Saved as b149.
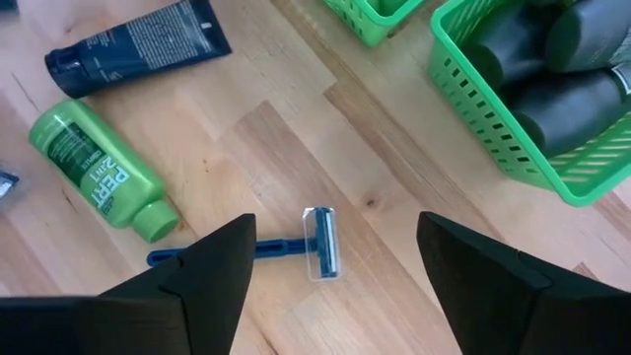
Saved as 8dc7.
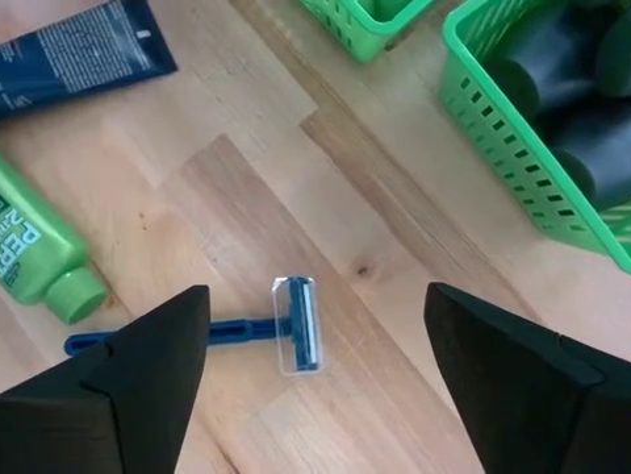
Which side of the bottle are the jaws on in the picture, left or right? right
